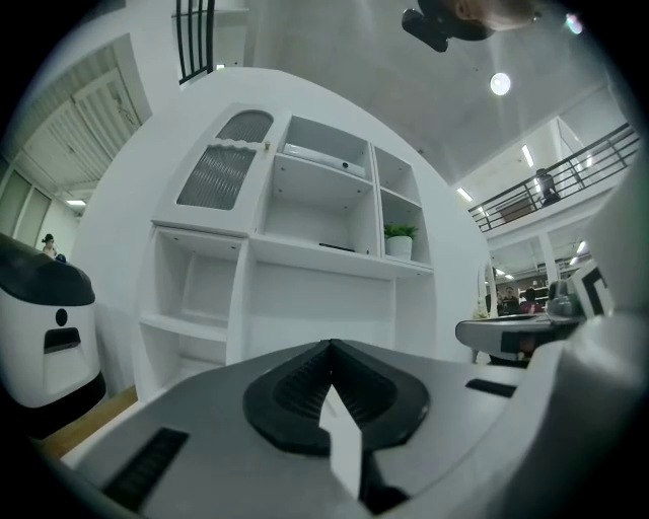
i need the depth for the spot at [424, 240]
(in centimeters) 60.7 centimeters
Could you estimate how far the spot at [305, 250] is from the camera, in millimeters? 426 millimeters
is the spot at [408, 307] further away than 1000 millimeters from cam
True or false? false
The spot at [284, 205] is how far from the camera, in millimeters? 663 millimeters
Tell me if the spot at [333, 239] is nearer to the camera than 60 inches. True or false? true
